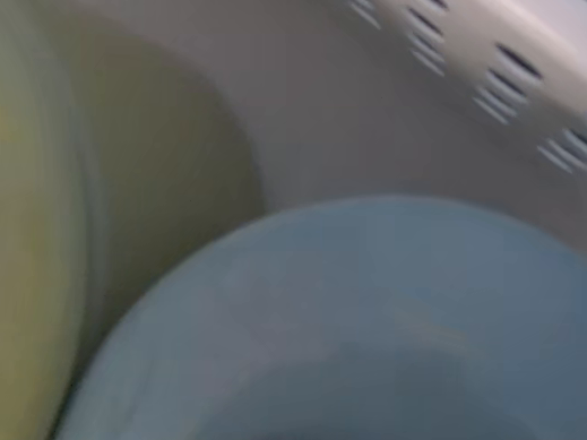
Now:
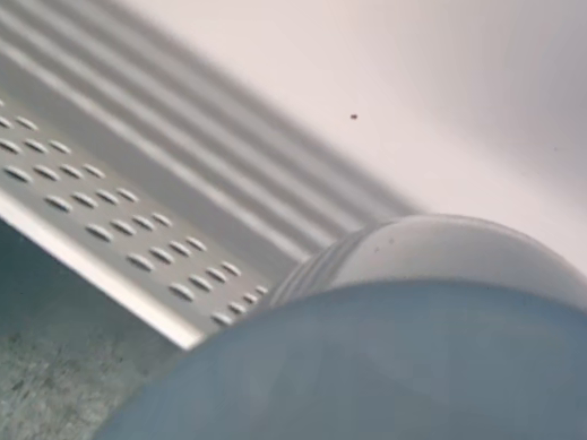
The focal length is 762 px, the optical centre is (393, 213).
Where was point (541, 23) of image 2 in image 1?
out of view
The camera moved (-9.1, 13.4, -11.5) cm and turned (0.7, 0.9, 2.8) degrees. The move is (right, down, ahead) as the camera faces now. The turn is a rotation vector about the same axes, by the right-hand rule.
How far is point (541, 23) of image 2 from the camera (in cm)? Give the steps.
Match in image 1: out of view, so can't triangulate
Depth ~ 28.3 cm
